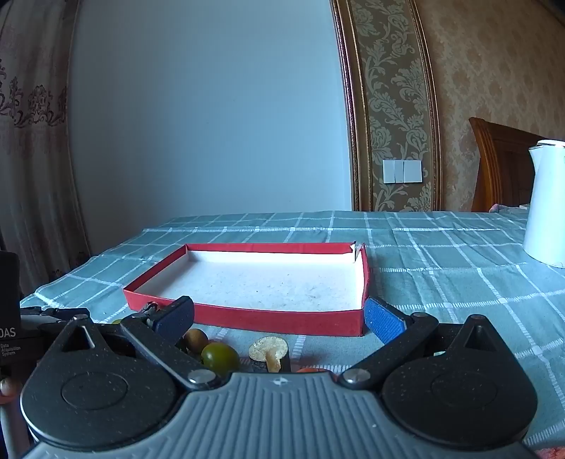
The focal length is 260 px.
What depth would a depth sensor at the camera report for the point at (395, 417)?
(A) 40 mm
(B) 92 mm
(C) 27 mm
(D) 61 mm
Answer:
(A) 40 mm
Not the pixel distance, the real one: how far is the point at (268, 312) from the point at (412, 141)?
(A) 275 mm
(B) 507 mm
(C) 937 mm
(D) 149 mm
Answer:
(C) 937 mm
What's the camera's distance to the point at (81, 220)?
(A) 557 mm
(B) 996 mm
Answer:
(B) 996 mm
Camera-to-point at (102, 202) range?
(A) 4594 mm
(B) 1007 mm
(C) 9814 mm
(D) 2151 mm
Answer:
(B) 1007 mm
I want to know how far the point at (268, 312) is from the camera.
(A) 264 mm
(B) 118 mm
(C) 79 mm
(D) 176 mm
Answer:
(A) 264 mm
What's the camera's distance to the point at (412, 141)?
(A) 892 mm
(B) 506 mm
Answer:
(A) 892 mm
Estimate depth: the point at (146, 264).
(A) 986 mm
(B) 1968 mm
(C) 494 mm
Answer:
(C) 494 mm
